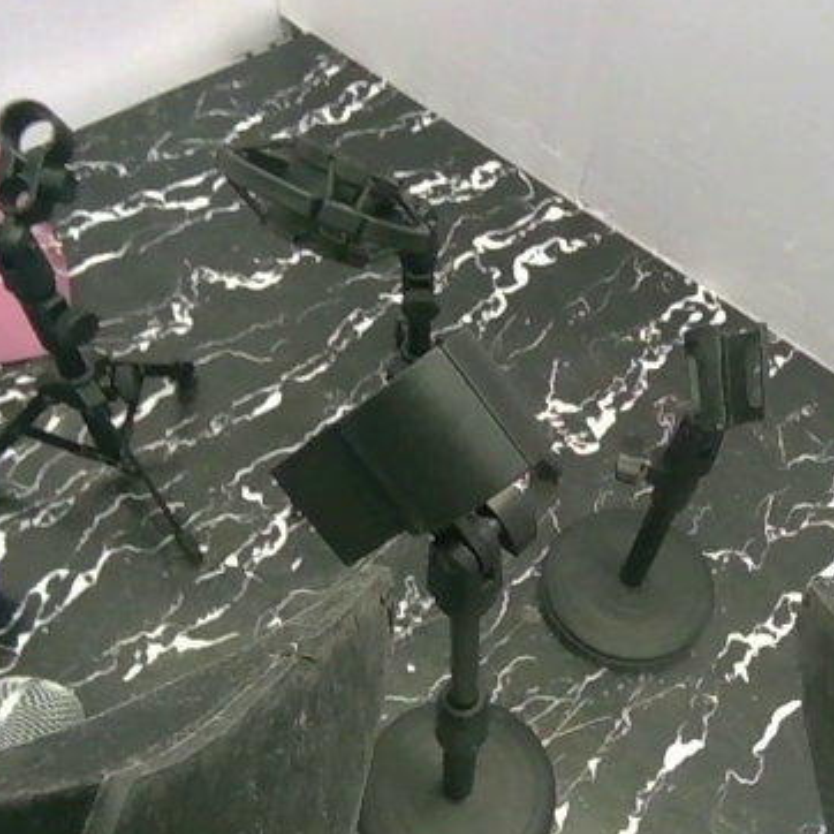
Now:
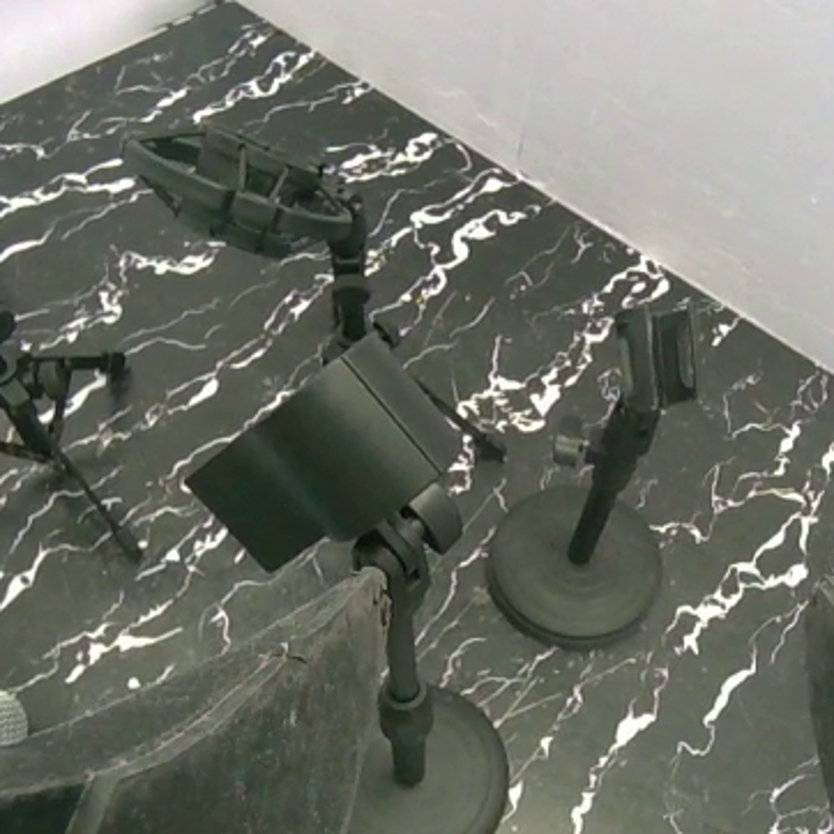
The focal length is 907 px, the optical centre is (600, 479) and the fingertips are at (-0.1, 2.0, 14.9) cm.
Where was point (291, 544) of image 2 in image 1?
[372, 536]
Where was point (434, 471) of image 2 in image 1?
[524, 463]
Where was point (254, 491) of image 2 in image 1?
[339, 480]
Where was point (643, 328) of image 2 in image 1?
[713, 347]
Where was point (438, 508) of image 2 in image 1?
[516, 508]
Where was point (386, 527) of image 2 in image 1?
[466, 524]
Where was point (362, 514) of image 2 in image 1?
[448, 507]
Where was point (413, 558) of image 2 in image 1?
[489, 557]
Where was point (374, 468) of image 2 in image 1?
[463, 459]
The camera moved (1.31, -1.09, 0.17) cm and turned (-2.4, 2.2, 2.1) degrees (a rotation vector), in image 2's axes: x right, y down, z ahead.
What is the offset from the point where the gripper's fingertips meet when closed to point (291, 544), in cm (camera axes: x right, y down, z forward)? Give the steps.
Match in image 1: (372, 536)
Lens distortion: small
Without the rotation = (372, 536) rotated by (2.4, -2.2, -2.1) degrees = (337, 507)
Parallax in x = 337 - 291 = 46 px
Pixels from centre = 337 - 600 = -263 px
Depth = (focal length * move right - pixels from centre * move ahead) / parallax = (907 * 1.31 - (-263) * 0.17) / 46 = (1188.17 - (-44.71)) / 46 = 1232.88 / 46 = 26.8 cm
Right of the camera = (x - centre x) * depth / focal length = (291 - 600) * 26.8 / 907 = -9.1 cm
Down from the camera = (y - centre y) * depth / focal length = (544 - 479) * 26.8 / 907 = 1.9 cm
Offset = (right, down, depth) - fingertips = (-9.1, 1.9, 26.8) - (-0.1, 2.0, 14.9) = (-9.0, -0.1, 11.9) cm
Between the fingers? no
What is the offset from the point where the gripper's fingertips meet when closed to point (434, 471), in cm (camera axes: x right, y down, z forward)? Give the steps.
Match in image 1: (524, 463)
Lens distortion: small
Without the rotation = (524, 463) rotated by (2.4, -2.2, -2.1) degrees = (487, 428)
Parallax in x = 487 - 434 = 53 px
Pixels from centre = 487 - 600 = -113 px
Depth = (focal length * move right - pixels from centre * move ahead) / parallax = (907 * 1.31 - (-113) * 0.17) / 53 = (1188.17 - (-19.21)) / 53 = 1207.38 / 53 = 22.8 cm
Right of the camera = (x - centre x) * depth / focal length = (434 - 600) * 22.8 / 907 = -4.2 cm
Down from the camera = (y - centre y) * depth / focal length = (471 - 479) * 22.8 / 907 = -0.2 cm
Offset = (right, down, depth) - fingertips = (-4.2, -0.2, 22.8) - (-0.1, 2.0, 14.9) = (-4.1, -2.2, 7.9) cm
Between the fingers? no
